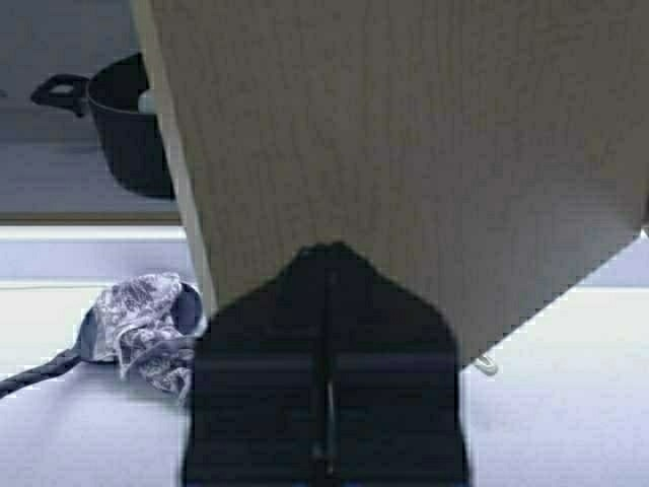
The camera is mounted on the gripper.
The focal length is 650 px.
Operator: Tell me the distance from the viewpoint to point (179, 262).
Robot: The camera is 41.5 inches from point (179, 262).
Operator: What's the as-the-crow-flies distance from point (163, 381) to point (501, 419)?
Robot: My estimate is 17.4 inches.
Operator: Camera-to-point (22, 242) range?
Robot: Depth: 41.9 inches.
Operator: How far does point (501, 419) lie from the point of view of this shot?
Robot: 32.2 inches, roughly.
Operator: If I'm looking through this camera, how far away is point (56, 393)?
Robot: About 35.3 inches from the camera.
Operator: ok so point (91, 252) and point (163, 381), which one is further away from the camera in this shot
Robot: My answer is point (91, 252).
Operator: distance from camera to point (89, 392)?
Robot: About 35.2 inches from the camera.
